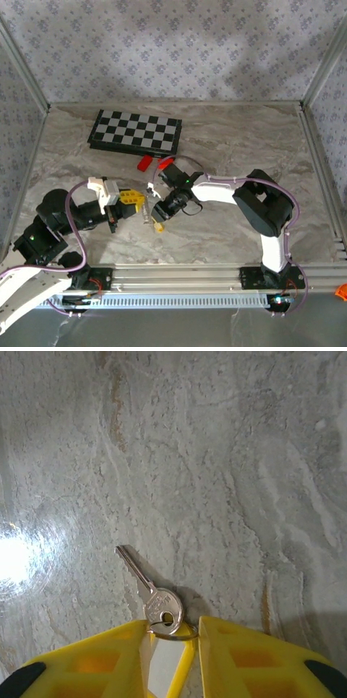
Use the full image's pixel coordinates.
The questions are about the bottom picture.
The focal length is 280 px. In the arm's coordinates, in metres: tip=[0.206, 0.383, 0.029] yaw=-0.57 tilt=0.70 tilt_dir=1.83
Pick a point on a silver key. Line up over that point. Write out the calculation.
Silver key: pixel (154, 597)
Spot straight below the gripper: (191, 621)
Gap right in the picture ≈ -0.016 m
Gap up in the picture ≈ 0.008 m
Picture right, in the arm's axes = (cos(yaw), sin(yaw)) = (cos(-0.57), sin(-0.57)) = (0.842, -0.540)
Picture up, in the arm's axes = (-sin(yaw), cos(yaw)) = (0.540, 0.842)
Move = gap right * picture right + gap up * picture up = -0.016 * (0.842, -0.540) + 0.008 * (0.540, 0.842) = (-0.009, 0.015) m
Goal = tip + move = (0.206, 0.383) + (-0.009, 0.015) = (0.197, 0.398) m
Length of the move = sqrt((-0.009)^2 + 0.015^2) = 0.017 m
Lined up before the move (within 0.02 m)? 0.017 < 0.02, so yes
